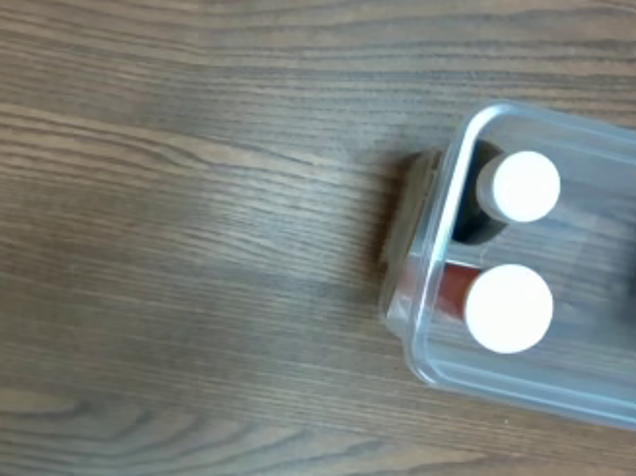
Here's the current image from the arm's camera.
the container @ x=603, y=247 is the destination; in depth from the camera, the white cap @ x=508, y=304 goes farther
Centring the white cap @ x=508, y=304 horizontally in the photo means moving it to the left.
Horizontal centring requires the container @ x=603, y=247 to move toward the left.
